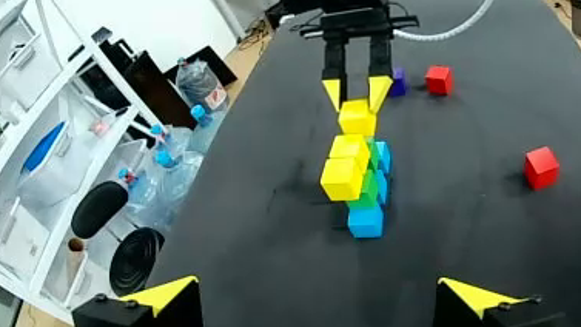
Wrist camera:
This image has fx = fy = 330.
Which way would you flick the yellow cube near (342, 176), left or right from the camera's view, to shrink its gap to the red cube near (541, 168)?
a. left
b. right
b
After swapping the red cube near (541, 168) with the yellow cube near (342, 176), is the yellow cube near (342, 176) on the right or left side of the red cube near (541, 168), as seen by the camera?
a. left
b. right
b
